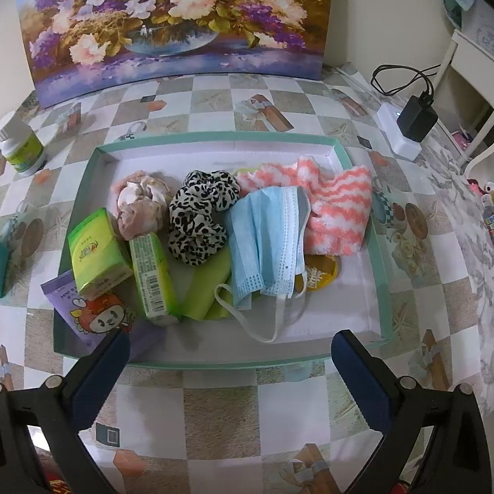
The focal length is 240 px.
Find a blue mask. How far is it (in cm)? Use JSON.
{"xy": [266, 238], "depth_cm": 18.1}
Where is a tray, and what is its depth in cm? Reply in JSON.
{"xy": [380, 274], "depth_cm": 19.2}
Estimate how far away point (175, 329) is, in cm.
19.5
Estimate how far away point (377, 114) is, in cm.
32.2
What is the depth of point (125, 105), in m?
0.311
